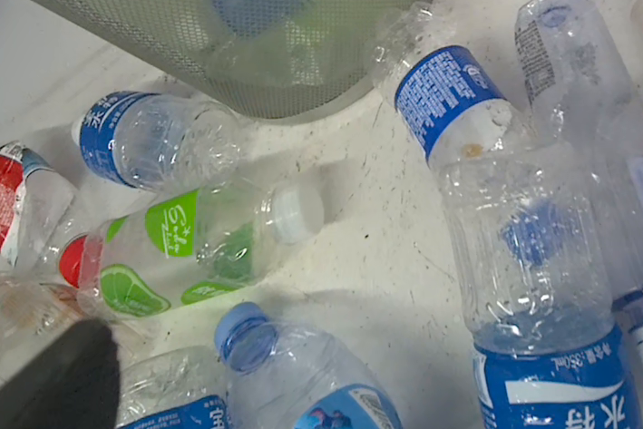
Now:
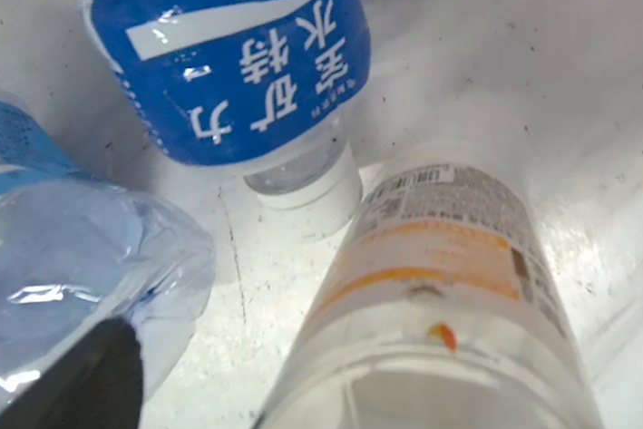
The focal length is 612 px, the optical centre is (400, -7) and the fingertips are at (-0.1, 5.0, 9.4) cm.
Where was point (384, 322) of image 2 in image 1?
out of view
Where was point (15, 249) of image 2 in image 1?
out of view
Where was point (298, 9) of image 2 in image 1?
[602, 398]
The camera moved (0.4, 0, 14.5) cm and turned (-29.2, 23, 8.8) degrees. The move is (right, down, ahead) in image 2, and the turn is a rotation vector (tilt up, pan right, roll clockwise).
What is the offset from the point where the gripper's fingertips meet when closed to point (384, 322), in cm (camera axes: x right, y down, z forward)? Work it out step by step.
In image 1: out of view, so can't triangulate
Depth by eye ≈ 9.3 cm
Right of the camera ≈ -0.2 cm
Down from the camera ≈ 4.7 cm
Offset = (right, down, depth) - fingertips = (-0.2, 4.7, 9.3) - (-0.1, 5.0, 9.4) = (-0.1, -0.3, -0.1) cm
Is that point where the fingertips would close? yes
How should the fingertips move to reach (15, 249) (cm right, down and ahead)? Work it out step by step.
In image 1: out of view, so can't triangulate
Depth by eye ≈ 13.7 cm
Right of the camera ≈ -8.6 cm
Down from the camera ≈ 5.4 cm
Offset = (right, down, depth) - fingertips = (-8.6, 5.4, 13.7) - (-0.1, 5.0, 9.4) = (-8.5, 0.4, 4.3) cm
Is that point where the fingertips would close? no
